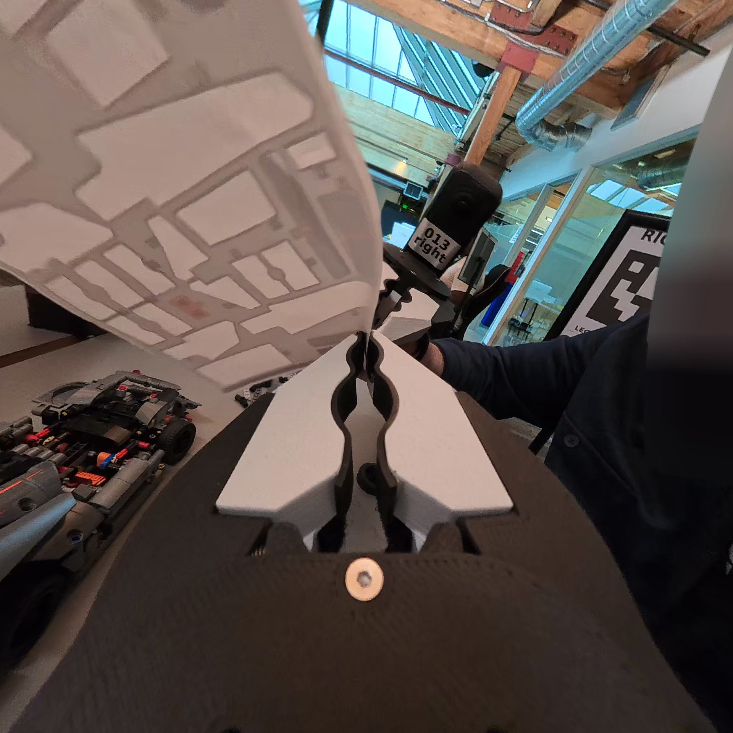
Depth of the table at x=23, y=357 from the viewer?
=> That's 0.371 m.
Point x=420, y=688: more than 0.07 m from the lens or not?
=> nope
The half-built toy car at x=95, y=440 or point x=602, y=95: which one is nearer the camera?
=> The half-built toy car at x=95, y=440, I think.
In this picture, how far from the camera is point x=83, y=409?
=> About 0.290 m.
need distance the table at x=23, y=357 to the half-built toy car at x=95, y=440
=> About 0.215 m, straight-line.
How far is point x=202, y=518 from me, looking through this camera?
=> It's about 0.062 m away.
Give the depth of point x=509, y=511 relative to the camera.
=> That's 0.063 m.
Point x=316, y=391: more than 0.074 m from the lens or not?
=> yep
